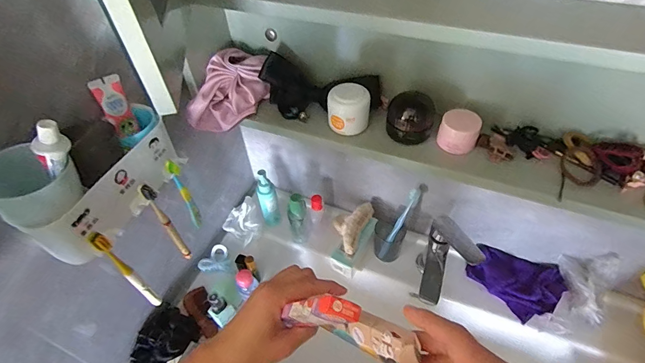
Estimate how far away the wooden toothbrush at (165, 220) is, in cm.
50.4
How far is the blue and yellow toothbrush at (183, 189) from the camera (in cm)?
51.7
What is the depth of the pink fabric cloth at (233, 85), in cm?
55.4
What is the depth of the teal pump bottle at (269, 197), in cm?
77.1
